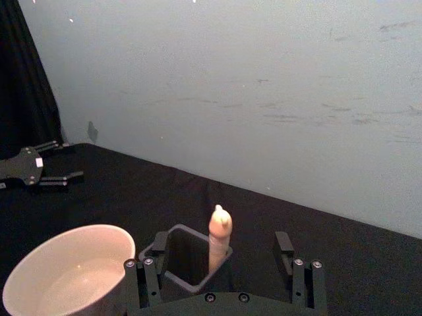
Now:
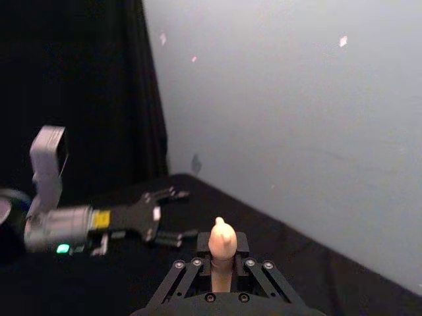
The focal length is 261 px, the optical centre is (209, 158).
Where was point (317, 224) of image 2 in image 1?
[199, 162]
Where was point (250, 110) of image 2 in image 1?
[132, 68]
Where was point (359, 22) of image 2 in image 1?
out of view
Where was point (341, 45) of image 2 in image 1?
[194, 1]
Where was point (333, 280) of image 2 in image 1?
[209, 198]
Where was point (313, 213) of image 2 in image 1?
[195, 153]
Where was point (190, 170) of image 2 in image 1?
[87, 139]
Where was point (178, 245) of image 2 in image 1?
[64, 184]
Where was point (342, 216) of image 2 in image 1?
[215, 150]
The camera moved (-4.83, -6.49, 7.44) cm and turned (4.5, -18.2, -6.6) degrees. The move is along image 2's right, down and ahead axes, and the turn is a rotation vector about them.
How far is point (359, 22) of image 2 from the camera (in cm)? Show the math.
Same point in image 1: out of view, so can't triangulate
Estimated depth ~ 35.9 cm
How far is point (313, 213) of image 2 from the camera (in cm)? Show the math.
Same point in image 1: (195, 153)
Lens distortion: small
Without the rotation = (195, 153) rotated by (-4.5, 18.2, 6.6) degrees = (279, 177)
Disparity in y = 177 - 213 = -36 px
Pixels from centre = 177 - 158 = 19 px
Depth = (focal length * move down - pixels from centre * move ahead) / disparity = (261 * (-6.49) - 19 * 7.44) / (-36) = (-1693.89 - 141.36) / (-36) = -1835.25 / (-36) = 51.0 cm
